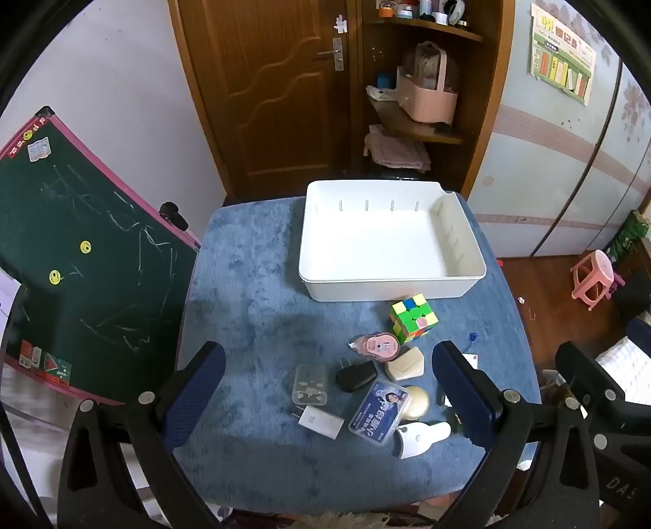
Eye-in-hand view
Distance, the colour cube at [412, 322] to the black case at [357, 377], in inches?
About 4.5 in.
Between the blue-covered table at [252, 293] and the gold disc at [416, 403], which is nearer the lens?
The gold disc.
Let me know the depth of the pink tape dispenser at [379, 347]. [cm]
About 36.8 cm.
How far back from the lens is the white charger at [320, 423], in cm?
About 28.1 cm.
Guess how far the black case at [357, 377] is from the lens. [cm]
About 34.0 cm.
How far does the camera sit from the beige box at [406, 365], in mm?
About 341 mm.
